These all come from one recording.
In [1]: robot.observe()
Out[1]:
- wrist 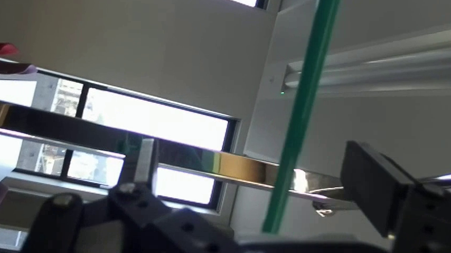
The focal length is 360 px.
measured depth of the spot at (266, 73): 2.87 m
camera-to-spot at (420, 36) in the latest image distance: 1.51 m
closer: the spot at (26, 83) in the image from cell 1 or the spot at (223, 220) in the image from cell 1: the spot at (26, 83) in the image from cell 1
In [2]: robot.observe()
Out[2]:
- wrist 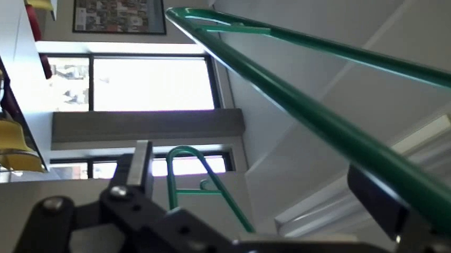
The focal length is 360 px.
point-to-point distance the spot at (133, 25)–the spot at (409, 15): 4.28 m
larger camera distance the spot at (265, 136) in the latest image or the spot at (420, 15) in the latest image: the spot at (265, 136) in the latest image
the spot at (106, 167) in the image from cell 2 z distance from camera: 4.25 m
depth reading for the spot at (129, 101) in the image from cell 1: 3.78 m
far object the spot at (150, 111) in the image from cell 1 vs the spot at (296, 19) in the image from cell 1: the spot at (150, 111) in the image from cell 1
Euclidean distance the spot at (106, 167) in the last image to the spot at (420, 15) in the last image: 3.68 m
